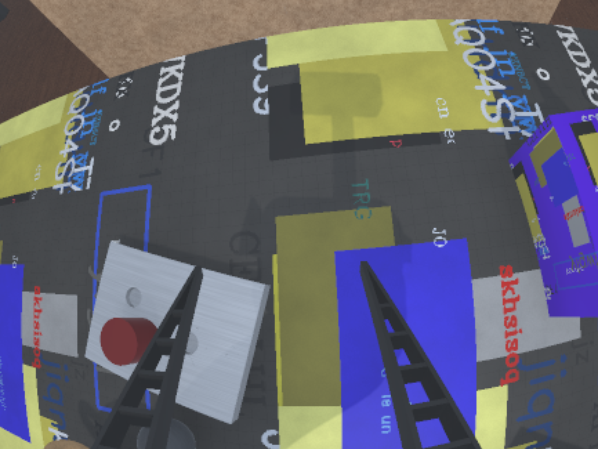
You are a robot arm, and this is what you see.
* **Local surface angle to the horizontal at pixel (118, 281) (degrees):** 0
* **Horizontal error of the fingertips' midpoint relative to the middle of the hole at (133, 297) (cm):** 12.1
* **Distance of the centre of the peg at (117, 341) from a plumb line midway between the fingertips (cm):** 12.0
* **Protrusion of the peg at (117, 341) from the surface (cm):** 2.7
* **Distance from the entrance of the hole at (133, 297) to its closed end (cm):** 0.4
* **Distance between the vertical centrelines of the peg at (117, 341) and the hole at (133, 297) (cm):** 3.0
